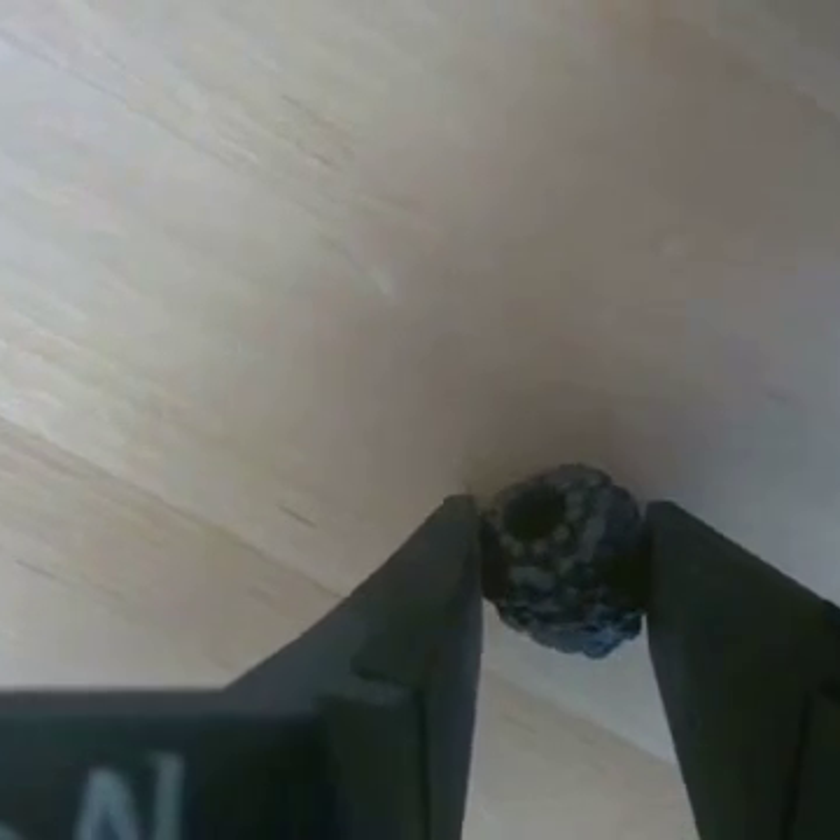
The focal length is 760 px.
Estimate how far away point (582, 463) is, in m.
0.11
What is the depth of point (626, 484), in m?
0.11
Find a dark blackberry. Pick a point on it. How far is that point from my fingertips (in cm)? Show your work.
Where the fingertips would meet: pixel (570, 548), depth ≈ 10.9 cm
Dark blackberry: pixel (563, 561), depth ≈ 9.7 cm
Ahead = object depth − fingertip depth = 9.7 − 10.9 = -1.2 cm
Right of the fingertips ≈ -0.2 cm
Down from the fingertips ≈ 0.0 cm
Distance = √(ahead² + right² + down²) = √((-1.2)² + (-0.2)² + 0.0²) = 1.2 cm
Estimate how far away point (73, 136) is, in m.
0.10
